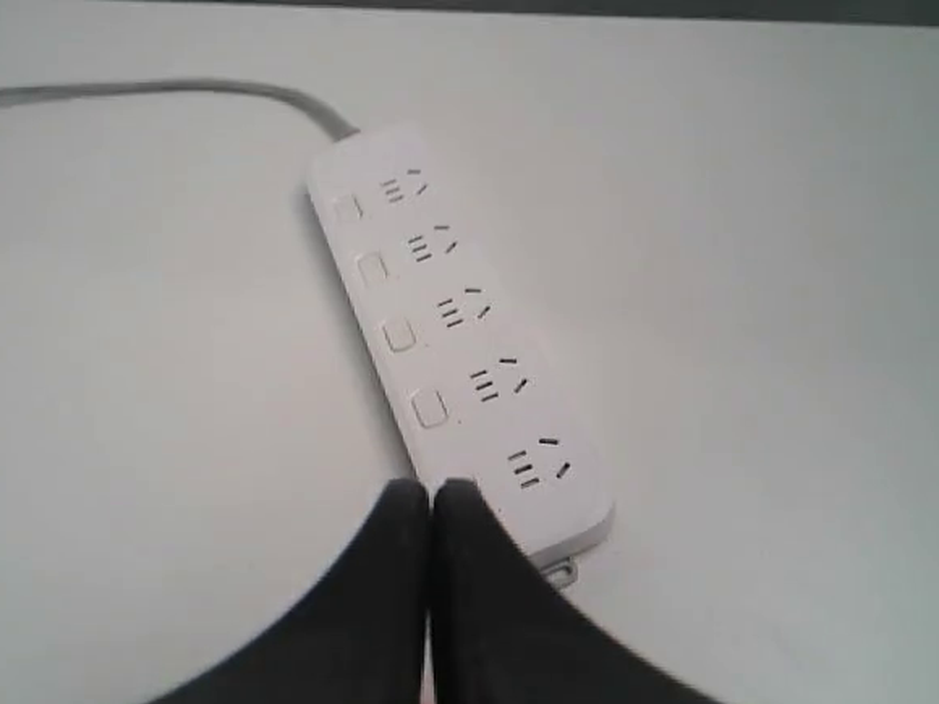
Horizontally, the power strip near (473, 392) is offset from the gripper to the right.
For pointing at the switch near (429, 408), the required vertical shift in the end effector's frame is down.
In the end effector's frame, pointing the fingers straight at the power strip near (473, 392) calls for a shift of 24 millimeters to the right and 61 millimeters down.
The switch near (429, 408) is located 222 millimeters from the end effector's fingertips.
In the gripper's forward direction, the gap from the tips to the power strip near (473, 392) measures 215 millimeters.
